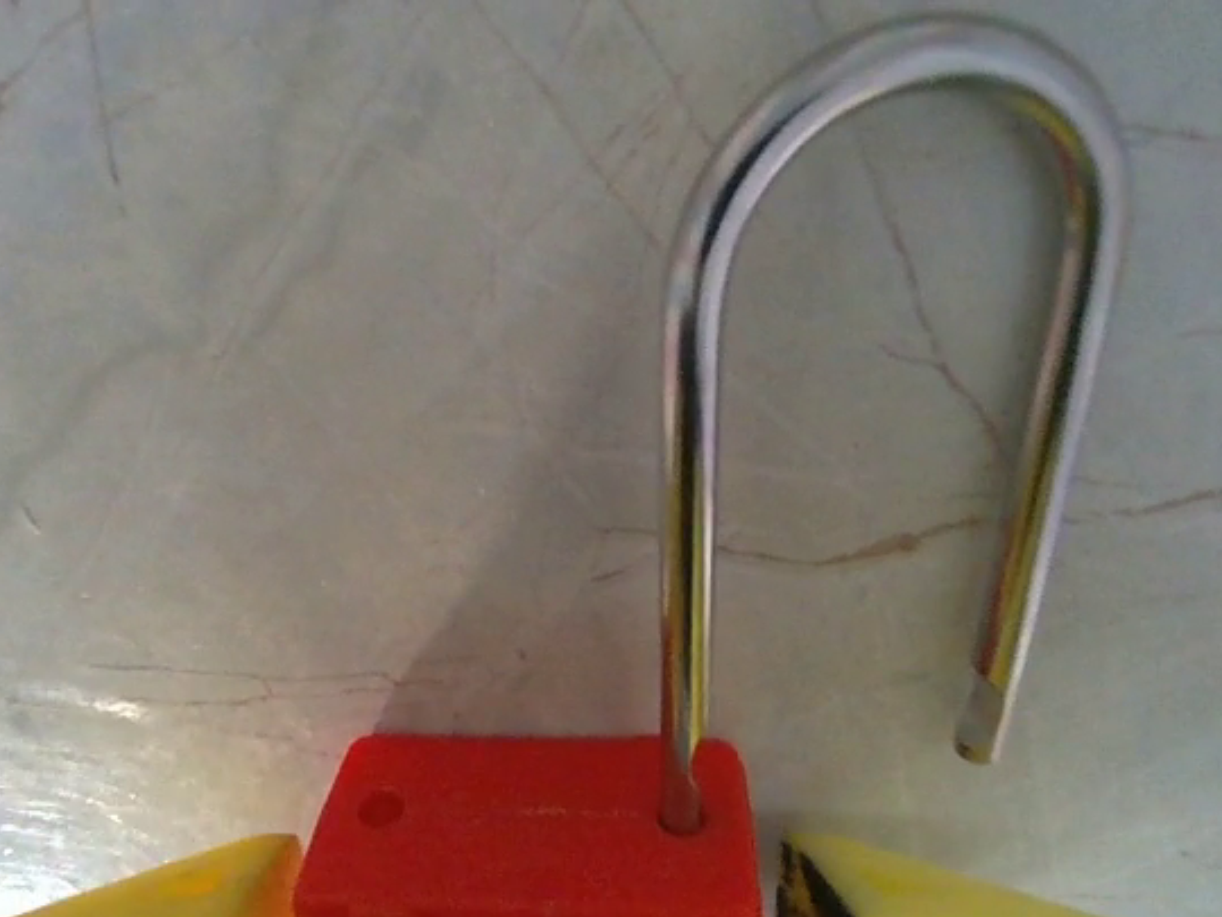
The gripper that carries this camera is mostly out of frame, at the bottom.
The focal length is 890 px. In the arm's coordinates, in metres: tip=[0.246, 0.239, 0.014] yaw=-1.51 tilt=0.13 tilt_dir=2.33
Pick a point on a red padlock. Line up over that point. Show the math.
Red padlock: pixel (528, 884)
Where the gripper would land: (542, 881)
Offset right in the picture: about 0.000 m
Offset up in the picture: about 0.017 m
Picture right, in the arm's axes = (cos(yaw), sin(yaw)) = (cos(-1.51), sin(-1.51)) = (0.061, -0.998)
Picture up, in the arm's axes = (-sin(yaw), cos(yaw)) = (0.998, 0.061)
Move = offset right * picture right + offset up * picture up = 0.000 * (0.061, -0.998) + 0.017 * (0.998, 0.061) = (0.017, 0.001) m
New position = tip + move = (0.246, 0.239) + (0.017, 0.001) = (0.263, 0.240) m
Distance to move = sqrt(0.017^2 + 0.001^2) = 0.017 m
Lined up before moving (within 0.02 m)? 0.017 < 0.02, so yes
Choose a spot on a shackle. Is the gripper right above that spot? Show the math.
Shackle: pixel (677, 453)
Where the gripper would land: (542, 881)
Offset right in the picture: about 0.011 m
Offset up in the picture: about 0.049 m
Picture right, in the arm's axes = (cos(yaw), sin(yaw)) = (cos(-1.51), sin(-1.51)) = (0.061, -0.998)
Picture up, in the arm's axes = (-sin(yaw), cos(yaw)) = (0.998, 0.061)
Move = offset right * picture right + offset up * picture up = 0.011 * (0.061, -0.998) + 0.049 * (0.998, 0.061) = (0.050, -0.008) m
New position = tip + move = (0.246, 0.239) + (0.050, -0.008) = (0.296, 0.231) m
Distance to move = sqrt(0.050^2 + (-0.008)^2) = 0.051 m
Lined up (within 0.02 m)? 0.051 >= 0.02, so no
